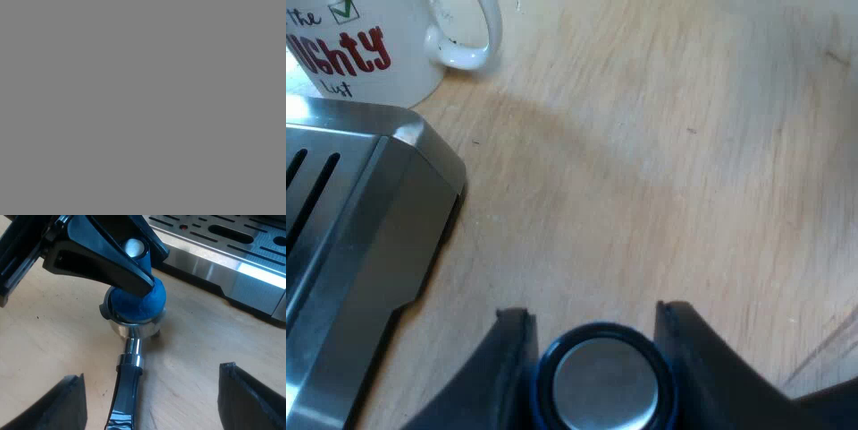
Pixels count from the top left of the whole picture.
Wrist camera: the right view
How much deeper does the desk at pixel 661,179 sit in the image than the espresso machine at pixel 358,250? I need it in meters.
0.066 meters
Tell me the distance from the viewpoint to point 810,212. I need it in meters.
0.258 meters
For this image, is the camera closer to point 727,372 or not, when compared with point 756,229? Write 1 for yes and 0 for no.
1
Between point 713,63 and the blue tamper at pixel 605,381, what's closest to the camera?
The blue tamper at pixel 605,381
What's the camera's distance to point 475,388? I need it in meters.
0.084 meters
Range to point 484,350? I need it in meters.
0.096 meters
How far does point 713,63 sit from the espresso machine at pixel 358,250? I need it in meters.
0.217 meters
